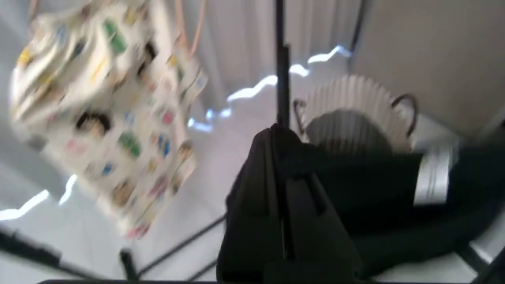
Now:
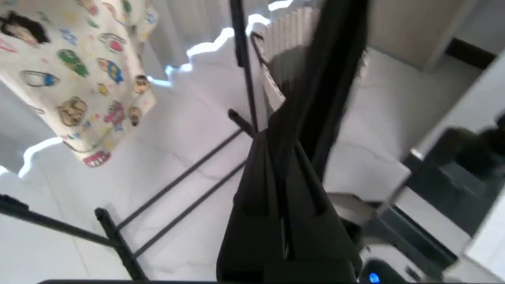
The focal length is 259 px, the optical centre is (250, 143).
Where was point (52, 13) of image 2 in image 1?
[119, 97]
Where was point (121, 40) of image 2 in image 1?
[172, 111]
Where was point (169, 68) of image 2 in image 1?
[209, 113]
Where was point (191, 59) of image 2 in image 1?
[231, 103]
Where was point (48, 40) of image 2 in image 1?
[113, 125]
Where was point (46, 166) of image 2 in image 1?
[84, 197]
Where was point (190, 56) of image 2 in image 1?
[230, 100]
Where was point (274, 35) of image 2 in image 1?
[317, 99]
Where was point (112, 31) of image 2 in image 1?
[166, 104]
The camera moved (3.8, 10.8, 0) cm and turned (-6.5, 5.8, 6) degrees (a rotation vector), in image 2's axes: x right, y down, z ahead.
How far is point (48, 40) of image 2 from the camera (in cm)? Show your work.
In image 1: (113, 125)
Lens distortion: small
With the camera's turn undone = (113, 125) rotated by (6.5, -5.8, -6) degrees = (73, 110)
Disparity in y = 110 − 40 = 70 px
Pixels from centre = 110 − 143 = -33 px
Depth = (focal length × move down − pixels from centre × move ahead) ÷ disparity = (259 × 10.8 − (-33) × 0) ÷ 70 = (2797.2 − 0) ÷ 70 = 2797.2 ÷ 70 = 40.0 cm
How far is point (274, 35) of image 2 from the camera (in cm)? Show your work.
In image 1: (317, 99)
Lens distortion: small
With the camera's turn undone = (317, 99) rotated by (6.5, -5.8, -6) degrees = (285, 64)
Disparity in y = 64 − 35 = 29 px
Pixels from centre = 64 − 143 = -79 px
Depth = (focal length × move down − pixels from centre × move ahead) ÷ disparity = (259 × 10.8 − (-79) × 0) ÷ 29 = (2797.2 − 0) ÷ 29 = 2797.2 ÷ 29 = 96.5 cm
